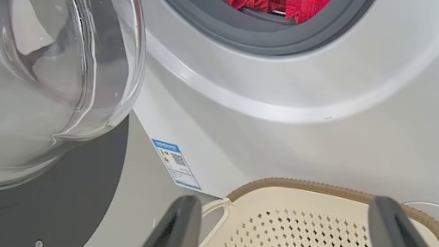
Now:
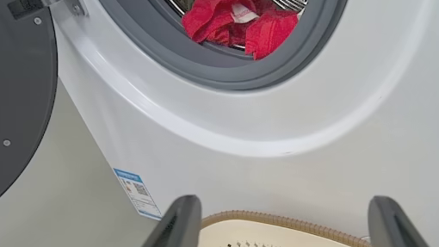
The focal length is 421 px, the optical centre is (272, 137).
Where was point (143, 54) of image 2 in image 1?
[182, 22]
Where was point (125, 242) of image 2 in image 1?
[163, 210]
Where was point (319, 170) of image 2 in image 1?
[361, 136]
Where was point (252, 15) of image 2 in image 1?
out of view
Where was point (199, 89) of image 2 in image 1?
[238, 56]
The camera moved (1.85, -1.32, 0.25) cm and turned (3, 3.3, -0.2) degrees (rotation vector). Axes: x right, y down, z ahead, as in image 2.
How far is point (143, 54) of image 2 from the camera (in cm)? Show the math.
Match in image 1: (182, 22)
Lens distortion: small
Corrected for the turn = (182, 22) rotated by (-3, -3.3, 0.2) degrees = (158, 44)
Parallax in x = 158 - 143 = 15 px
Pixels from centre = 158 - 272 = -114 px
Depth = (focal length * move right - pixels from centre * move ahead) / parallax = (421 * 1.85 - (-114) * 0.25) / 15 = (778.85 - (-28.5)) / 15 = 807.35 / 15 = 53.8 cm
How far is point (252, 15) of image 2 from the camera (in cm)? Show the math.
Match in image 1: out of view, so can't triangulate
Depth ~ 55.6 cm
